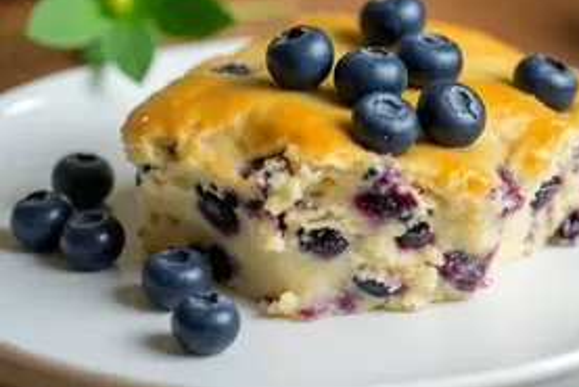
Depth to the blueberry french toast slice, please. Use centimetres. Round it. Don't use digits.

Fifty-four centimetres.

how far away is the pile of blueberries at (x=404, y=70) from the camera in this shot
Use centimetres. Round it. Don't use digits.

Fifty-five centimetres.

